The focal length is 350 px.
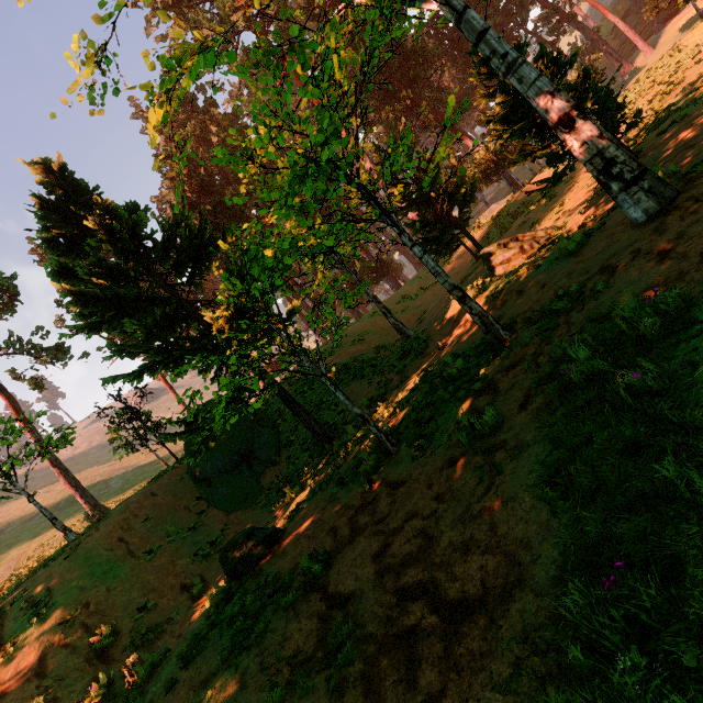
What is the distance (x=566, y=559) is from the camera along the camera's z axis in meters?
2.79

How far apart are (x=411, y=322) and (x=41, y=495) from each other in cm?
5282

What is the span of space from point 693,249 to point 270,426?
15949 millimetres

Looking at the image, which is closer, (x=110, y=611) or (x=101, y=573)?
(x=110, y=611)

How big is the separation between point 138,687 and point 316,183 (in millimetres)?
8535

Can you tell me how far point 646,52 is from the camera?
37.0 m

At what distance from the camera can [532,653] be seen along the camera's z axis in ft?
8.16

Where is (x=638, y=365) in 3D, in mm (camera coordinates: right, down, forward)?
(3004, 144, 3676)

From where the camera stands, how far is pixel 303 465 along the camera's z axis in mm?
14156

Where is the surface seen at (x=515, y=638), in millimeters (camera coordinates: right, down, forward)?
(1238, 2166, 2650)

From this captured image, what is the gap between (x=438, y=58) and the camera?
4469 centimetres

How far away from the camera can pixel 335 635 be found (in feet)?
14.0

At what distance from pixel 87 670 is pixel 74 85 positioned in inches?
540

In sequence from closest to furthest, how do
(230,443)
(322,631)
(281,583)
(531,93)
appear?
(322,631) < (281,583) < (531,93) < (230,443)

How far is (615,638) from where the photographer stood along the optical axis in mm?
2057

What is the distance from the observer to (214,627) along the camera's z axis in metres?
5.91

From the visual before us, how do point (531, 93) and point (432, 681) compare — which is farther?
point (531, 93)

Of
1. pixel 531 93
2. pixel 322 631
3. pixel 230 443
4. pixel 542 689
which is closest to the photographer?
pixel 542 689

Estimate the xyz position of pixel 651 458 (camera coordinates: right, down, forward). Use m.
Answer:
(2.51, 0.90, 2.94)

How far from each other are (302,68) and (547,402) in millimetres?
8346

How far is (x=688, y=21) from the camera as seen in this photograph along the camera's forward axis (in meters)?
32.5

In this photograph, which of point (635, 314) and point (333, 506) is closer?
point (635, 314)

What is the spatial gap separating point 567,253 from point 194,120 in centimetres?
4542
